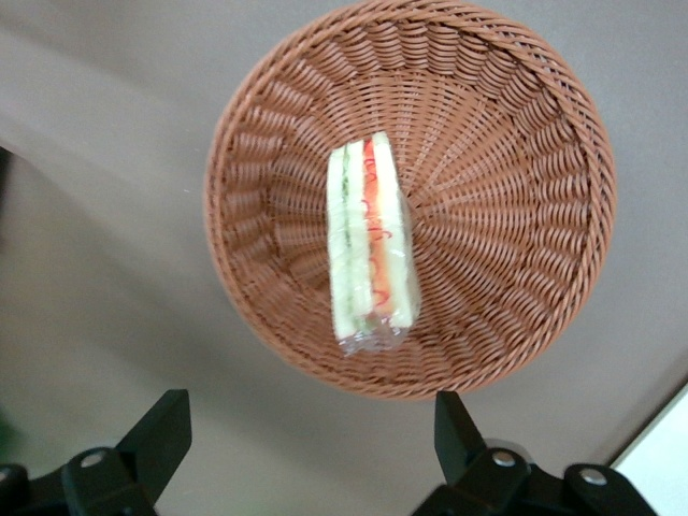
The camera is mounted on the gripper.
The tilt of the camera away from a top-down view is 19°.
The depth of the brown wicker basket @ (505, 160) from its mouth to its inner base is 0.044m.
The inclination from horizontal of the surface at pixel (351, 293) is 38°.
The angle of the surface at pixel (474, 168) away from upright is 83°.
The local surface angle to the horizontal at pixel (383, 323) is 21°.
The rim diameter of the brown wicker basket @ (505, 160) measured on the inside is 0.274m.
